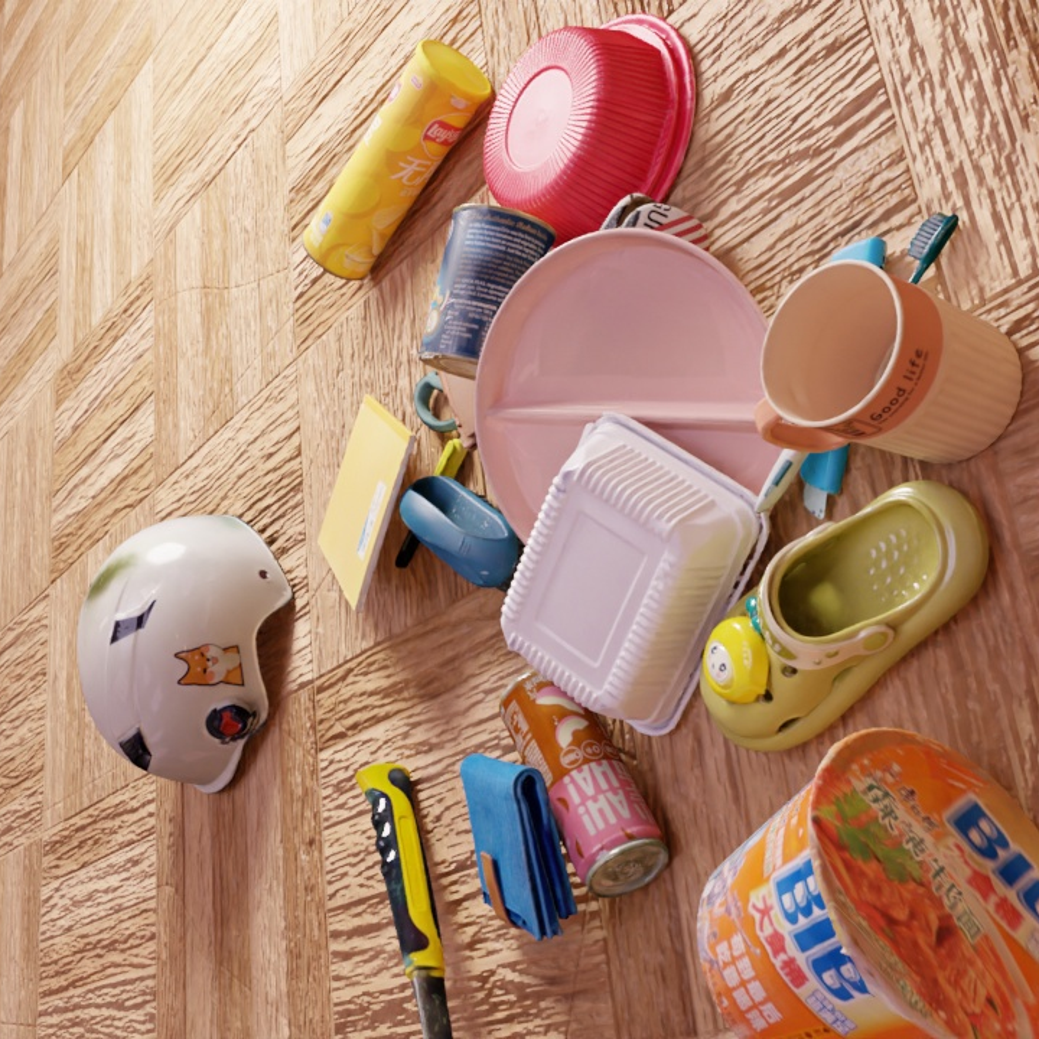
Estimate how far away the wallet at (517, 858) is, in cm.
85.5
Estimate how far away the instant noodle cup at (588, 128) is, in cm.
95.5
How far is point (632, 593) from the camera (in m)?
0.77
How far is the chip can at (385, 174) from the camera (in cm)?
115.2
